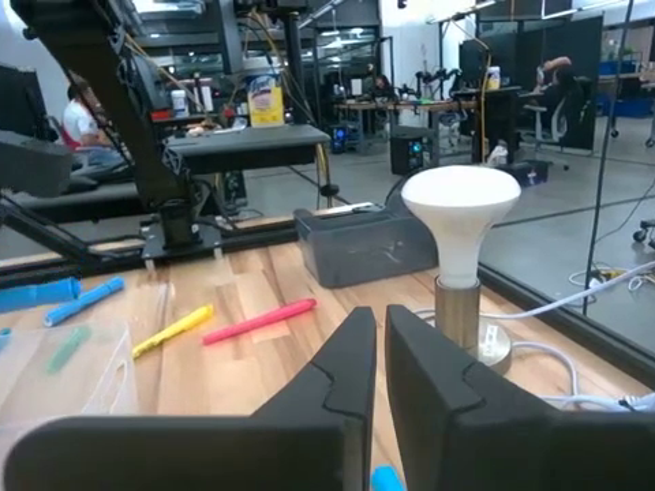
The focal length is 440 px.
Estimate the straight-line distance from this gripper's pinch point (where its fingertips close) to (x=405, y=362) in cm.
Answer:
2.8

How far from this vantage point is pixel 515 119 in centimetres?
450.3

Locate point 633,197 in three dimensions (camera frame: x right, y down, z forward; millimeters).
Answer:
(2694, -426, 3779)

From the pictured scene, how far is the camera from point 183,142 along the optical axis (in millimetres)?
1119

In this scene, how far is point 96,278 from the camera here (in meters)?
0.691

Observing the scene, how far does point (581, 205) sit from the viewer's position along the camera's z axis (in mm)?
3727

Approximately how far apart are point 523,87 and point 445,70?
2.792 ft

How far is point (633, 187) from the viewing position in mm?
4039

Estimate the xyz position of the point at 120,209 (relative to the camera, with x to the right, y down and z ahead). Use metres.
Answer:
(-0.476, -0.083, 1.027)

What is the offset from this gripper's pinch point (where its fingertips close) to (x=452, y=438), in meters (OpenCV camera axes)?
(0.004, 0.007, -0.049)

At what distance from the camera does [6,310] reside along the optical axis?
1.065 ft

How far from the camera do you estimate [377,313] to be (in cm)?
51.0

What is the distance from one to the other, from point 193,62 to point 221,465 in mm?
5318

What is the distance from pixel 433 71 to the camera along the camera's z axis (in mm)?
5022

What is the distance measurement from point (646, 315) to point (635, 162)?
3.744 meters

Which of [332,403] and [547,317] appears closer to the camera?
[332,403]

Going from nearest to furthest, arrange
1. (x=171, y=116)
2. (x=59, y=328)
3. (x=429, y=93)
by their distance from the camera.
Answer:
1. (x=59, y=328)
2. (x=171, y=116)
3. (x=429, y=93)

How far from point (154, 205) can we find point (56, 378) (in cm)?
32.9

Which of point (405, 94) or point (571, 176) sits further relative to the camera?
point (405, 94)

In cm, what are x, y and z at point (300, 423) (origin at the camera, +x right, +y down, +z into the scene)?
(-0.2, 1.4, 3.5)

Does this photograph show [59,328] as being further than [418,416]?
Yes

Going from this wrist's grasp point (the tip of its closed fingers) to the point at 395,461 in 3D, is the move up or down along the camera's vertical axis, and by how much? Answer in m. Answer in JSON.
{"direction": "down", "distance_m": 0.132}

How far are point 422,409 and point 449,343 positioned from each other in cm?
1.5

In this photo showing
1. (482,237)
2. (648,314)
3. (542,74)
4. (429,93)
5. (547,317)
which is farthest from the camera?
(429,93)

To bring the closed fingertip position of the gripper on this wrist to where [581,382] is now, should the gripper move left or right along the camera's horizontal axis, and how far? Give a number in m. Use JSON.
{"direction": "right", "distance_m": 0.201}

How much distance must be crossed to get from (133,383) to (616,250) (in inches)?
122.49

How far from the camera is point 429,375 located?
2.72 inches
